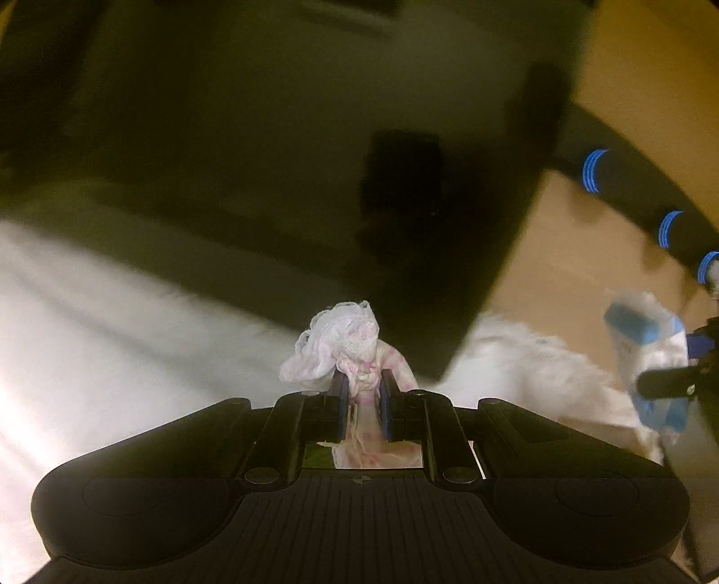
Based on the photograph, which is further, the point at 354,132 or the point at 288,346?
the point at 288,346

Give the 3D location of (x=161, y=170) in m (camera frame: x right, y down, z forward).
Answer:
(-0.171, -0.110, 0.232)

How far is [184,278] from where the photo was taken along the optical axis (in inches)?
11.12

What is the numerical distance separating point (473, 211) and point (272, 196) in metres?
0.149

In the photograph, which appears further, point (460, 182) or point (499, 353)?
point (499, 353)

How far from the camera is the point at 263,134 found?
0.705 ft

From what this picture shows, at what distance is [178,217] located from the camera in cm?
25.2

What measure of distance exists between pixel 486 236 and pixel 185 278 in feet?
0.862

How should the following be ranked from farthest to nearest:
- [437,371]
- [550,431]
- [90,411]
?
[437,371] > [90,411] > [550,431]

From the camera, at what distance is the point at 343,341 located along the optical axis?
13.3 cm

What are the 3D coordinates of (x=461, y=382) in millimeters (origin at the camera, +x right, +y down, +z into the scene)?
(115, 96, 372)

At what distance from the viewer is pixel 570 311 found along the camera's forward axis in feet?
1.292

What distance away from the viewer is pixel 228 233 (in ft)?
0.834

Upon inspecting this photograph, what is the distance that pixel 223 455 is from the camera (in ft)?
0.213

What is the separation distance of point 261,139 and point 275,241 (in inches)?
3.18

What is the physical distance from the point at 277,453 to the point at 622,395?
0.595 metres

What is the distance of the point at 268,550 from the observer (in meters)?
0.040
